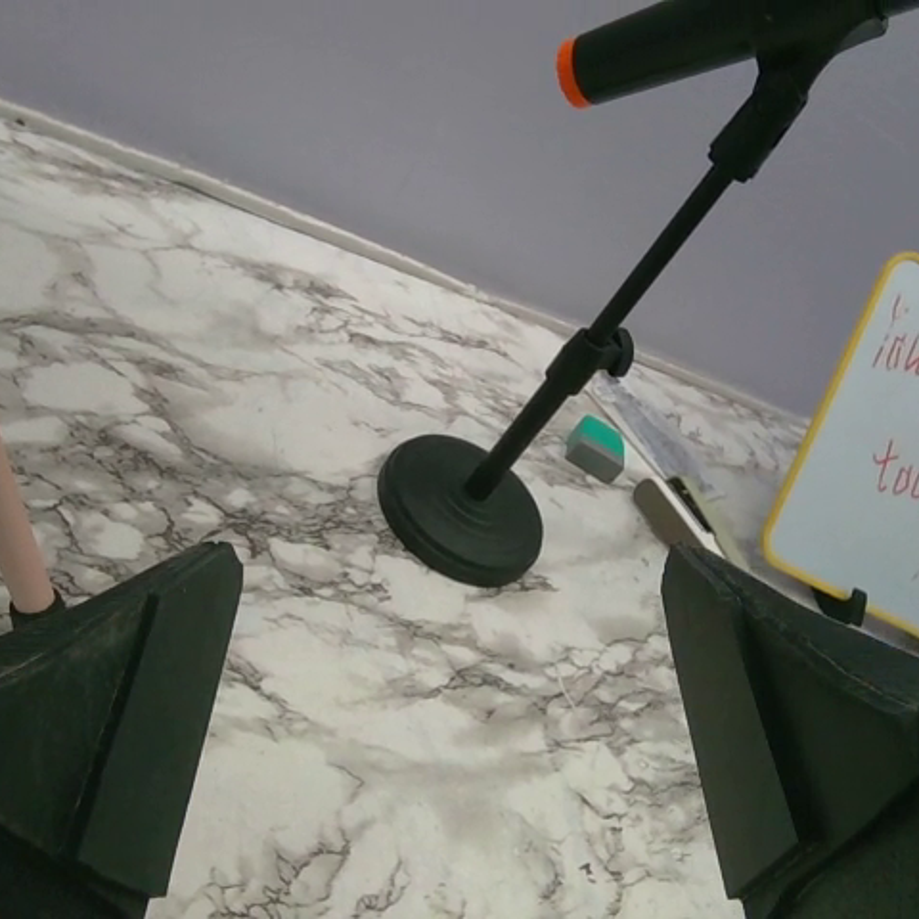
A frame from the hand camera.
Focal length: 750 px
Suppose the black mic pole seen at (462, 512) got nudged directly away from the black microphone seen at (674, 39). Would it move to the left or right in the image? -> left
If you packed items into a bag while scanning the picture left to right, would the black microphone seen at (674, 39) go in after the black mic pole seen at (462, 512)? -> yes
